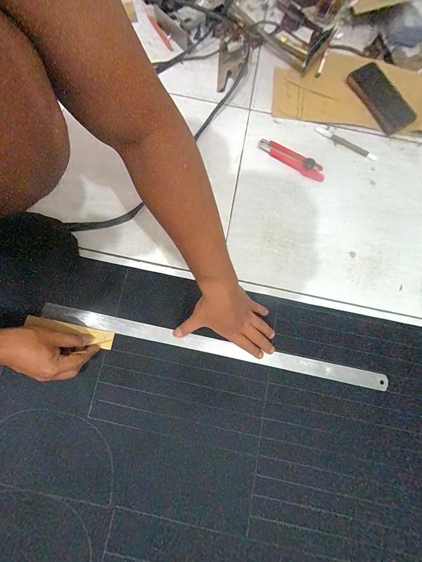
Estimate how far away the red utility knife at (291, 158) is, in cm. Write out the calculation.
Edges: (258, 142), (323, 175)
Real size parallel to the image plane ≈ 15.4 cm
Apparent size = √((323 − 258)² + (175 − 142)²) = 73 px
Focal length ≈ 250 px
Distance = focal length × real size ÷ apparent size = 250 × 15.4 ÷ 73 = 52.7 cm
